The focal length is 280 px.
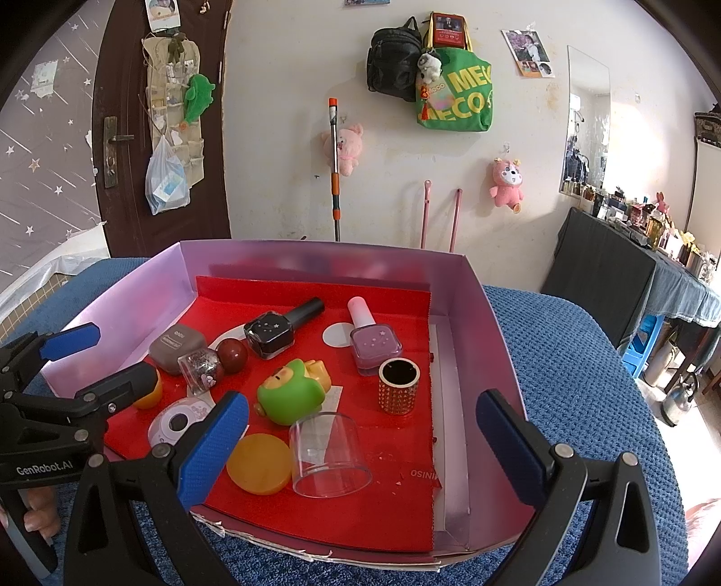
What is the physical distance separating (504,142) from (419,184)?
1.574 ft

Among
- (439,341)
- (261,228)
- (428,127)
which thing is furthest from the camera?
(261,228)

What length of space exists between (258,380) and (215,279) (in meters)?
0.140

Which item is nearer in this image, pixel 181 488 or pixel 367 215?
pixel 181 488

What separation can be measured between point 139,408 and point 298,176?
1.307 metres

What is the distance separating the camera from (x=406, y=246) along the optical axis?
134.0 cm

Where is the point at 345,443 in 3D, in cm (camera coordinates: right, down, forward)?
(-0.8, 6.2, 12.1)

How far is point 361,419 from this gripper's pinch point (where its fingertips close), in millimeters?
53

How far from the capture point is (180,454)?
0.061 metres

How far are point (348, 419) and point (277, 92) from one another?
1.444 metres

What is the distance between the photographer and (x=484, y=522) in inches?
3.76

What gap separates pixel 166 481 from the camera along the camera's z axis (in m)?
0.049

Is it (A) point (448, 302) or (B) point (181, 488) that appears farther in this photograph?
(A) point (448, 302)

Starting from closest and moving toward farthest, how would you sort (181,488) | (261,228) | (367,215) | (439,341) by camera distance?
(181,488), (439,341), (367,215), (261,228)

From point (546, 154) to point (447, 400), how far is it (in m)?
1.407

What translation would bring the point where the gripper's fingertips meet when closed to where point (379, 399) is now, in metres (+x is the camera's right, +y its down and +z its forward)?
(0.011, 0.020, 0.045)

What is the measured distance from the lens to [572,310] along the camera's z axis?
0.294m

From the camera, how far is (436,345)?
228 millimetres

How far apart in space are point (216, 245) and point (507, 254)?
4.512 ft

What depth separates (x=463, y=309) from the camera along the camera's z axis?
0.701 feet

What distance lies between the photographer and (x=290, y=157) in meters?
1.165

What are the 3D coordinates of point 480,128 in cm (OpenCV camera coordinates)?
(49.3, -76.3, 87.6)

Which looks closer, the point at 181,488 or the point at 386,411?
the point at 181,488

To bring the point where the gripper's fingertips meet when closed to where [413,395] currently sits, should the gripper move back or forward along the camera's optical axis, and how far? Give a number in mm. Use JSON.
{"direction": "forward", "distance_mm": 36}

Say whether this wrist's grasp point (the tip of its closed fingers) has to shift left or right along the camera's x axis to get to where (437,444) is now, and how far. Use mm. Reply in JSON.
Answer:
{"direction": "right", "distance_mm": 47}

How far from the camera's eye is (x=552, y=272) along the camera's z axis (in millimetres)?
1233

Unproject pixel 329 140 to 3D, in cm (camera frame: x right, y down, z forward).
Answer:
(-14.1, -77.0, 105.7)
